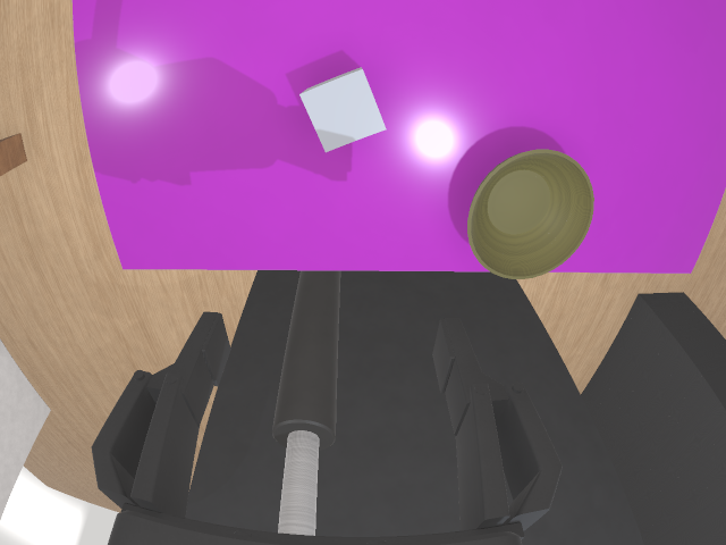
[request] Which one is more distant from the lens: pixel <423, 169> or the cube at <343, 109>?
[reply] Pixel <423, 169>
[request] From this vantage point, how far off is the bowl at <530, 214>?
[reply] 30.2 centimetres
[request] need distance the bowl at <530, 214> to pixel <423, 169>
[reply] 10.8 centimetres
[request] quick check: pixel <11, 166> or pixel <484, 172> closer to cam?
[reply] Pixel <484, 172>
